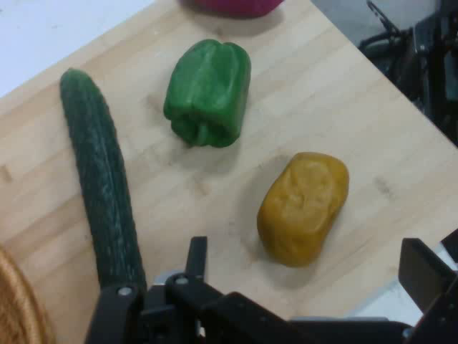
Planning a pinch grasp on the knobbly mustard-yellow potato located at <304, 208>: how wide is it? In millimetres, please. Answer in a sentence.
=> The physical width of the knobbly mustard-yellow potato located at <304, 208> comes out to 55 millimetres.
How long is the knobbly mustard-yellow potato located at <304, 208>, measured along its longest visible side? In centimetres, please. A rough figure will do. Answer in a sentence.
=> At its longest, the knobbly mustard-yellow potato located at <304, 208> measures roughly 9 centimetres.
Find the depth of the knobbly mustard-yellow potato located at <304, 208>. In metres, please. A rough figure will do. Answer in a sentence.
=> The camera sees the knobbly mustard-yellow potato located at <304, 208> at a depth of 0.33 metres.
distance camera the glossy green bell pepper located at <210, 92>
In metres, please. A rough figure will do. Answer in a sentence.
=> From the viewpoint of this photo, the glossy green bell pepper located at <210, 92> is 0.35 metres away.
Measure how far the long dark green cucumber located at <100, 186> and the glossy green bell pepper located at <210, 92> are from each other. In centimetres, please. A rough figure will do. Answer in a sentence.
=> From the long dark green cucumber located at <100, 186> to the glossy green bell pepper located at <210, 92> it is 12 centimetres.
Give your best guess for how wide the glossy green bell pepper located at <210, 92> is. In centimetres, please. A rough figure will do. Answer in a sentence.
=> Edge to edge, the glossy green bell pepper located at <210, 92> spans 7 centimetres.
